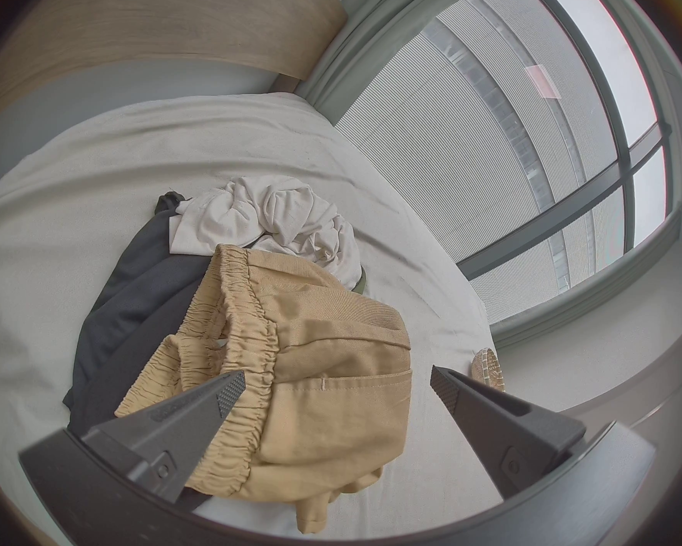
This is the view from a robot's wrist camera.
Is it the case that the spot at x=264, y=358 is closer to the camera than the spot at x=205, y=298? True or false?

true

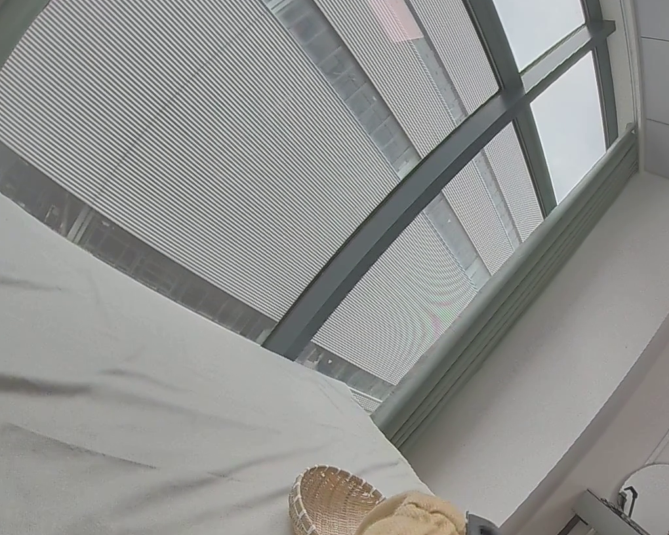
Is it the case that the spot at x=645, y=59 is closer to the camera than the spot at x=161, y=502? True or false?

false

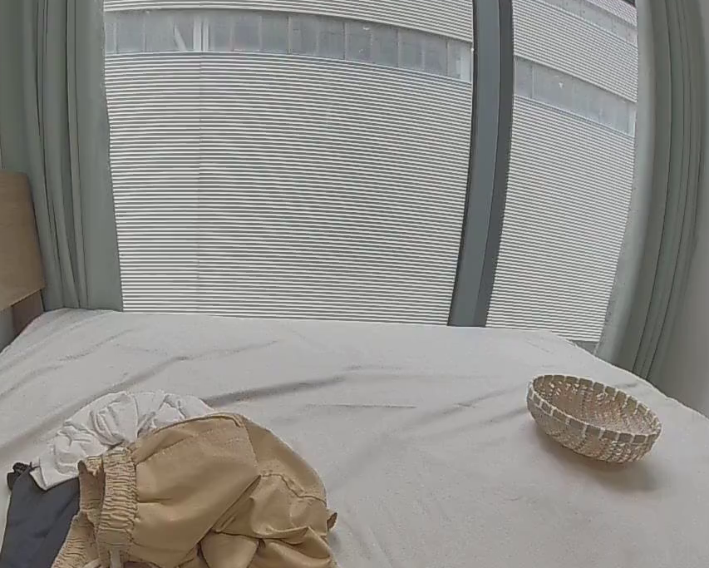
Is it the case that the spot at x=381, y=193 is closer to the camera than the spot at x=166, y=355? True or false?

false

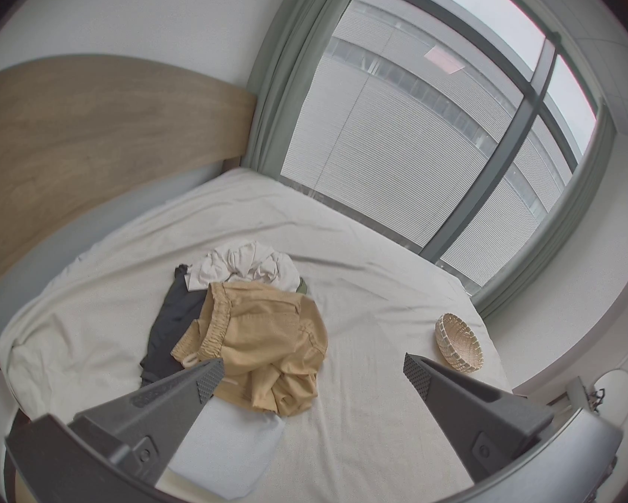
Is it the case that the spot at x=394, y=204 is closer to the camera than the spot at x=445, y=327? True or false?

false

